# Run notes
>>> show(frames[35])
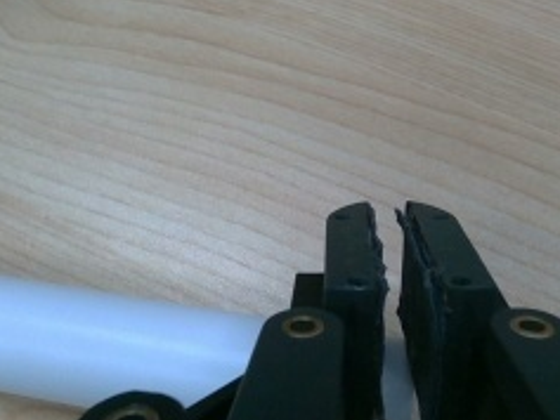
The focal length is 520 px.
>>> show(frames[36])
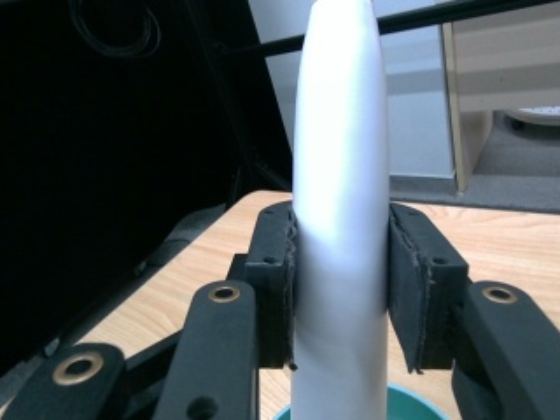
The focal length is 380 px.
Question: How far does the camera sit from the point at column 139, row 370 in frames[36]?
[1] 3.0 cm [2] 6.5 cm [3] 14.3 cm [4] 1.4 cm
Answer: [2] 6.5 cm

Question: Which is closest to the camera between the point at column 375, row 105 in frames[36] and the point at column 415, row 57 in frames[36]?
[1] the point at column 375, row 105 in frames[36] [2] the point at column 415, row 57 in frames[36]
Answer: [1] the point at column 375, row 105 in frames[36]

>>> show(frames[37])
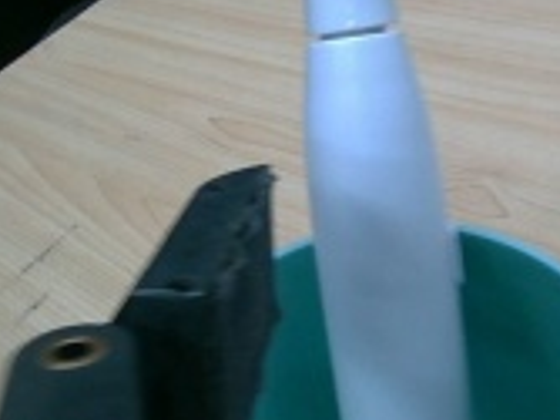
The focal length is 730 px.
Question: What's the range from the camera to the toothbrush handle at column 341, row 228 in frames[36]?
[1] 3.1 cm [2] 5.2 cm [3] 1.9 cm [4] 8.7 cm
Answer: [4] 8.7 cm

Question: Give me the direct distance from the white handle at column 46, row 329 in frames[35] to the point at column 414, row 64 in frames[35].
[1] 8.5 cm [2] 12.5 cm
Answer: [2] 12.5 cm

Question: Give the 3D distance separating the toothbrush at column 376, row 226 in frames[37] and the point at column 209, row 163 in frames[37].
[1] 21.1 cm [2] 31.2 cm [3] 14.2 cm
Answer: [1] 21.1 cm

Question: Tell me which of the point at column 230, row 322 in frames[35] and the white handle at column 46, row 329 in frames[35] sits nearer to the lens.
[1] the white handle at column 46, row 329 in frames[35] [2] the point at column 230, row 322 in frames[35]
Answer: [2] the point at column 230, row 322 in frames[35]

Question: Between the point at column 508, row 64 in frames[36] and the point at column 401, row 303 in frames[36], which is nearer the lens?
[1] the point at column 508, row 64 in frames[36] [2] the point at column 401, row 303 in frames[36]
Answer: [2] the point at column 401, row 303 in frames[36]

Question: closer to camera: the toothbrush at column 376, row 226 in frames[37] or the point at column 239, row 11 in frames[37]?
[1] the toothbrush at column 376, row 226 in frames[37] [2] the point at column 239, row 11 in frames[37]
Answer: [1] the toothbrush at column 376, row 226 in frames[37]

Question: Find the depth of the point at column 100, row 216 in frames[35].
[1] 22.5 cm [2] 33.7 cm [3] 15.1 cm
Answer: [3] 15.1 cm

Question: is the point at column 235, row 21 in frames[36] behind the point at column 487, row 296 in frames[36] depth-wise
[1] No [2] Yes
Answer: [2] Yes

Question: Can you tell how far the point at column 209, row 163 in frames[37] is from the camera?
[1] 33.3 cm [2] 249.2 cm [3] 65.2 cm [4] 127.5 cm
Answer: [1] 33.3 cm

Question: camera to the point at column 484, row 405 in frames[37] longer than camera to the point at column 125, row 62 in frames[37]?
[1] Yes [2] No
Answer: [2] No

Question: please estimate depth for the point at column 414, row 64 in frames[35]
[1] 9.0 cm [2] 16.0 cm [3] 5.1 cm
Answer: [2] 16.0 cm

